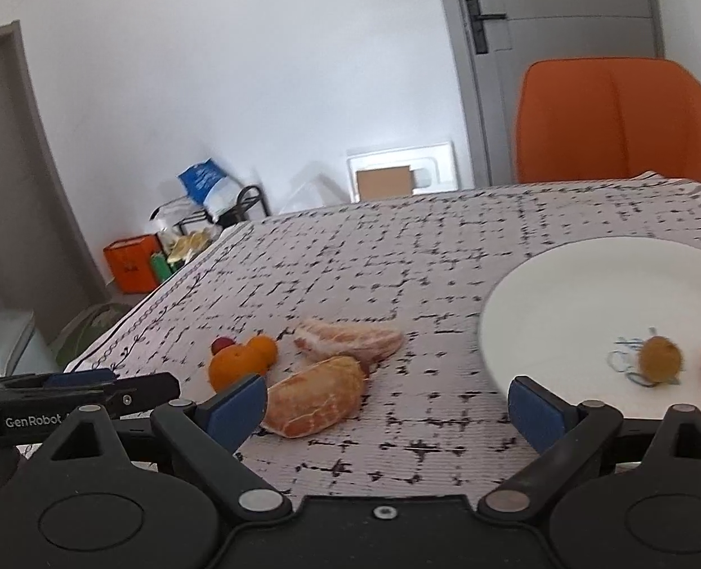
Question: Say the depth of the surface at (699, 65). (Unit: millimeters) Tell me briefly.
Answer: Roughly 882 mm from the viewpoint.

Question: What's the camera depth reading for the surface at (115, 127)? (Unit: millimeters) Answer in a sentence.
Answer: I'd estimate 2042 mm.

Question: What is the depth value of the surface at (110, 113)? (Unit: millimeters) Answer in a sentence.
Answer: It's 2002 mm away.

